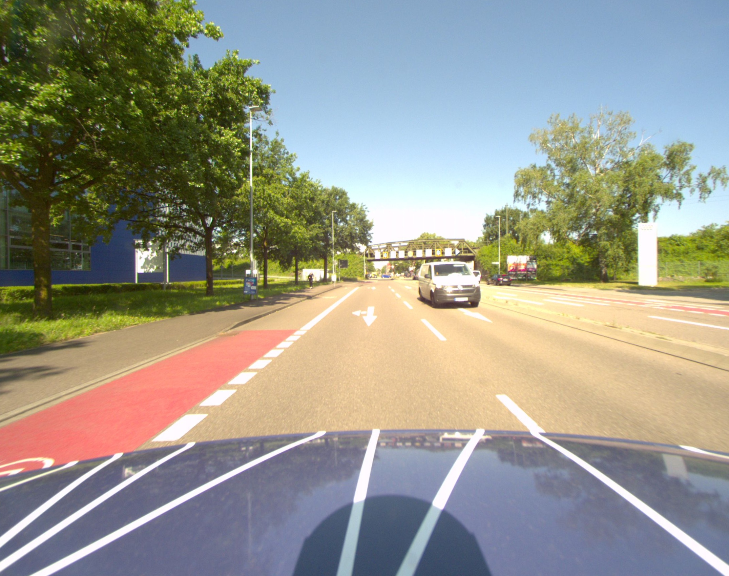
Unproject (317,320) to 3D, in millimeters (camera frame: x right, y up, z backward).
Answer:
(-1622, -1129, -11052)

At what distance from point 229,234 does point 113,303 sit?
11005mm

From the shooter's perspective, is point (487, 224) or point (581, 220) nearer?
point (581, 220)

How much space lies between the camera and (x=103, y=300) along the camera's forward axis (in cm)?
1682

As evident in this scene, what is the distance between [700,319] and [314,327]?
503 inches

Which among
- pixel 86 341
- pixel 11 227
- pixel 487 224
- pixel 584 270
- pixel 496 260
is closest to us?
pixel 86 341

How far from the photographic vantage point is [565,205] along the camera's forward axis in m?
31.0

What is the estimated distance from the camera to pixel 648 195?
27002mm

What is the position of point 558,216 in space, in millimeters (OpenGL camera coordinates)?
(18169, 6693, -27839)

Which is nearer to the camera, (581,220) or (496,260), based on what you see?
(581,220)

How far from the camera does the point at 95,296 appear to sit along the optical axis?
18.2 metres

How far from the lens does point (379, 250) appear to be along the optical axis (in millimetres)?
73255

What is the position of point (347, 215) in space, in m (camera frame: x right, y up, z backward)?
(-2.57, 11.06, -46.71)

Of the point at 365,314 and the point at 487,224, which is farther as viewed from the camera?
the point at 487,224

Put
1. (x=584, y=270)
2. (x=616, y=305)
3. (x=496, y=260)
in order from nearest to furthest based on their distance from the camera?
1. (x=616, y=305)
2. (x=584, y=270)
3. (x=496, y=260)

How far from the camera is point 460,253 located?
6107 centimetres

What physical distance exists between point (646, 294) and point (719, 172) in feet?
46.8

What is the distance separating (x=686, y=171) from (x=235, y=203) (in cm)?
3599

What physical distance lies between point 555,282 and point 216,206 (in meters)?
37.2

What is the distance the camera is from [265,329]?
32.0 ft

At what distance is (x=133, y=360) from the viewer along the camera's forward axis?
641 centimetres

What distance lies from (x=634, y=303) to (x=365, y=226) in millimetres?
36468

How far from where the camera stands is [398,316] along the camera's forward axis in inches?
442
